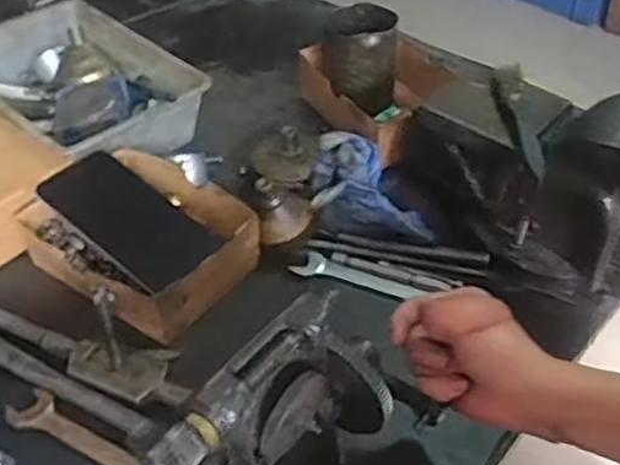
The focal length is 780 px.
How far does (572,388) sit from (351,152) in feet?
1.053

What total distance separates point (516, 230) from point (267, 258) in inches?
8.62

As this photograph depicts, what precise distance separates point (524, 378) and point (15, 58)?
27.03 inches

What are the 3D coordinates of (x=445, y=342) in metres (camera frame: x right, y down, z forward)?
(0.085, 0.069, 0.484)

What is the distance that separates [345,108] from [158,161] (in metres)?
0.197

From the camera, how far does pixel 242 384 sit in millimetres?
387

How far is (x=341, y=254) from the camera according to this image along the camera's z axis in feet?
2.274

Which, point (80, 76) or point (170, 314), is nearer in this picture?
point (170, 314)

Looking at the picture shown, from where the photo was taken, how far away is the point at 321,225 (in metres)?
0.704

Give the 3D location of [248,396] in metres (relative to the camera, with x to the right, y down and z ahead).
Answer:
(-0.030, 0.081, 0.386)

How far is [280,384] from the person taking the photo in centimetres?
42.6

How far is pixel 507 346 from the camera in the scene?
18.64 inches

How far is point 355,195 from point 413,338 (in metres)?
0.213

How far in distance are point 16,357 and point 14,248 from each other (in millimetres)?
114

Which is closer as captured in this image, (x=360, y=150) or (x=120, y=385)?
(x=120, y=385)

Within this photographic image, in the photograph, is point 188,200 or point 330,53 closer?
point 188,200

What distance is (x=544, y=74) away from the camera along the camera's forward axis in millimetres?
2430

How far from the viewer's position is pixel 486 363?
0.471m

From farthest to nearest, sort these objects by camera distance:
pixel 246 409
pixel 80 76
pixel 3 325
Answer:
pixel 80 76
pixel 3 325
pixel 246 409

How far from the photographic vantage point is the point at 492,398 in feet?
1.562

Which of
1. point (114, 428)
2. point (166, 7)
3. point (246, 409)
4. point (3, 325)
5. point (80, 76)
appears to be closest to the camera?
point (246, 409)

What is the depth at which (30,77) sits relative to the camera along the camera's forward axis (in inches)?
34.57

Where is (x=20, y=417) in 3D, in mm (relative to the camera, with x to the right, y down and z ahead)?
(-209, 134, 574)
